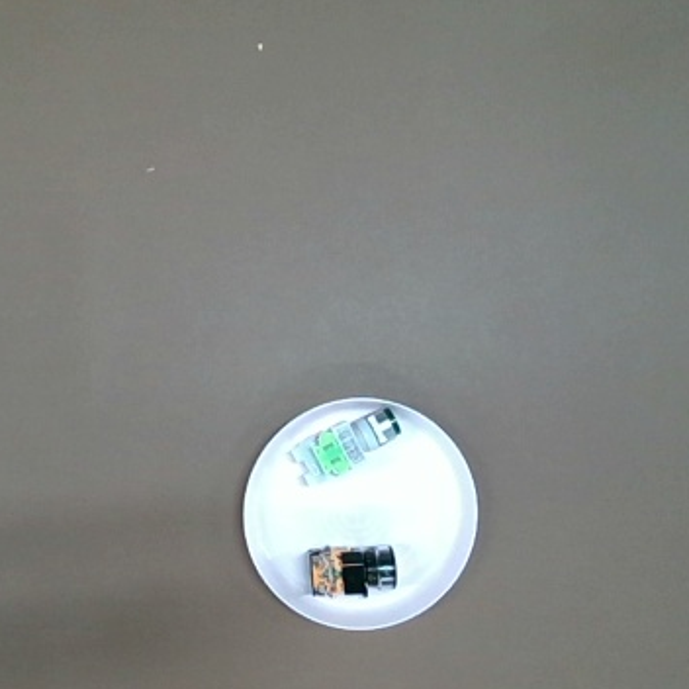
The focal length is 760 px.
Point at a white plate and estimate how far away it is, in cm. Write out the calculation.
Position in the image: (410, 498)
Edge pixels: (243, 513), (476, 513)
Span in pixels = 476 - 243 = 233 px
Physical span ~ 18.4 cm
Distance = focal length * physical span / span in pixels = 760 * 18.4 / 233 = 60.0 cm
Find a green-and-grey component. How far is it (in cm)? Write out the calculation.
Position in the image: (339, 449)
Edge pixels: (303, 467), (396, 421)
Span in pixels = sqrt((396 - 303)**2 + (467 - 421)**2) = 104 px
Physical span ~ 7.9 cm
Distance = focal length * physical span / span in pixels = 760 * 7.9 / 104 = 57.7 cm
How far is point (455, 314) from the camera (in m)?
0.60
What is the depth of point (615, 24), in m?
0.58
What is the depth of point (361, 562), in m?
0.59
